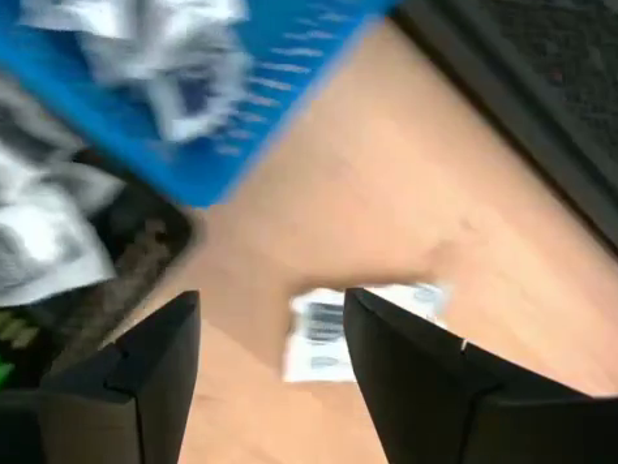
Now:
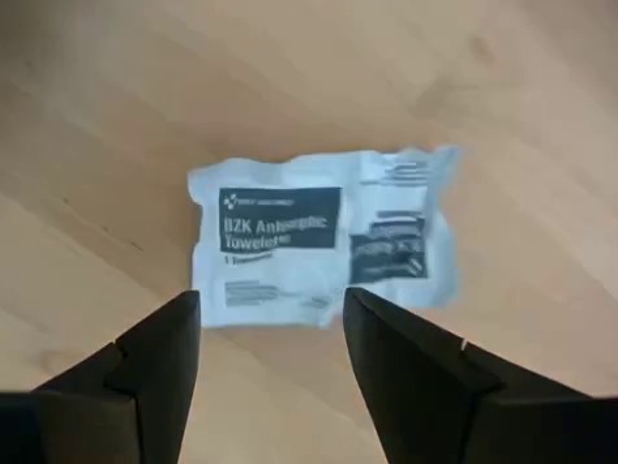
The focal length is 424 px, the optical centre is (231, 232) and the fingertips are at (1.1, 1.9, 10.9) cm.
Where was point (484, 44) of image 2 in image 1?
[469, 224]
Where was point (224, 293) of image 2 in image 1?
[309, 363]
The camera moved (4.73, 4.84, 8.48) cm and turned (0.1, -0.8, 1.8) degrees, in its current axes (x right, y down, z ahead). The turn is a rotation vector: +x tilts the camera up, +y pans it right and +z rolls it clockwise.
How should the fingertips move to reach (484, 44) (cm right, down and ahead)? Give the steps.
Match in image 1: (469, 224)
Lens distortion: small
Corrected for the turn = (469, 224) rotated by (-0.1, 0.8, -1.8) degrees = (476, 217)
Parallax in y = 217 - 44 = 173 px
Pixels from centre = 217 - 232 = -15 px
Depth = (focal length * move down - pixels from centre * move ahead) / parallax = (424 * 4.84 - (-15) * 8.48) / 173 = (2052.16 - (-127.2)) / 173 = 2179.36 / 173 = 12.6 cm
Right of the camera = (x - centre x) * depth / focal length = (484 - 231) * 12.6 / 424 = 7.5 cm
Down from the camera = (y - centre y) * depth / focal length = (44 - 232) * 12.6 / 424 = -5.6 cm
From the fingertips = (right, down, depth) - fingertips = (7.5, -5.6, 12.6) - (1.1, 1.9, 10.9) = (6.4, -7.5, 1.7) cm
Between the fingers? no
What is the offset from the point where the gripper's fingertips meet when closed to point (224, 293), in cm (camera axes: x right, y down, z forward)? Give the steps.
Match in image 1: (309, 363)
Lens distortion: small
Corrected for the turn = (309, 363) rotated by (-0.1, 0.8, -1.8) degrees = (319, 362)
Parallax in x = 319 - 224 = 95 px
Pixels from centre = 319 - 231 = 88 px
Depth = (focal length * move right - pixels from centre * move ahead) / parallax = (424 * 4.73 - 88 * 8.48) / 95 = (2005.52 - 746.24) / 95 = 1259.28 / 95 = 13.3 cm
Right of the camera = (x - centre x) * depth / focal length = (224 - 231) * 13.3 / 424 = -0.2 cm
Down from the camera = (y - centre y) * depth / focal length = (293 - 232) * 13.3 / 424 = 1.9 cm
From the fingertips = (right, down, depth) - fingertips = (-0.2, 1.9, 13.3) - (1.1, 1.9, 10.9) = (-1.3, 0.0, 2.4) cm
Between the fingers? no
